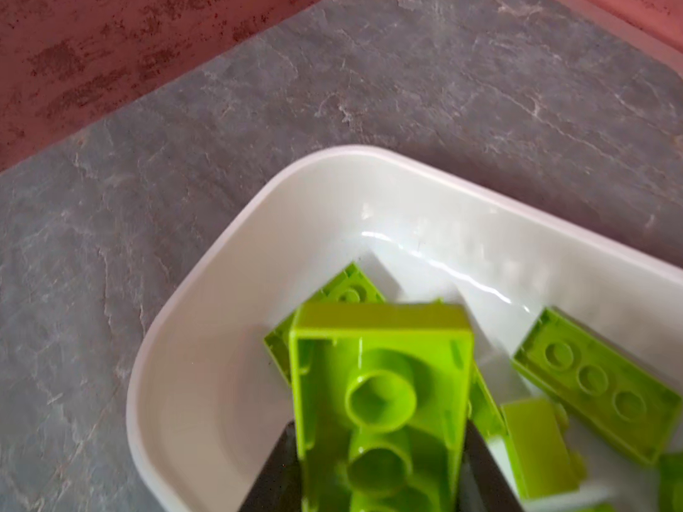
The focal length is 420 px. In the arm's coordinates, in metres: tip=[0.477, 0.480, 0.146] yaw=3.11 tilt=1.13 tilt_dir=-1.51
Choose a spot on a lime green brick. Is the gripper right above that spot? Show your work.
Lime green brick: at (565, 357)
Where the gripper would land: (366, 449)
Error right in the picture: about 0.073 m
Error up in the picture: about 0.049 m
Picture right, in the arm's axes = (cos(yaw), sin(yaw)) = (cos(3.11), sin(3.11)) = (-1.000, 0.032)
Picture up, in the arm's axes = (-sin(yaw), cos(yaw)) = (-0.032, -1.000)
Move = error right * picture right + error up * picture up = 0.073 * (-1.000, 0.032) + 0.049 * (-0.032, -1.000) = (-0.075, -0.047) m
Target = tip + move = (0.477, 0.480) + (-0.075, -0.047) = (0.402, 0.433) m
Length of the move = sqrt((-0.075)^2 + (-0.047)^2) = 0.089 m
Lined up (within 0.02 m)? 0.089 >= 0.02, so no
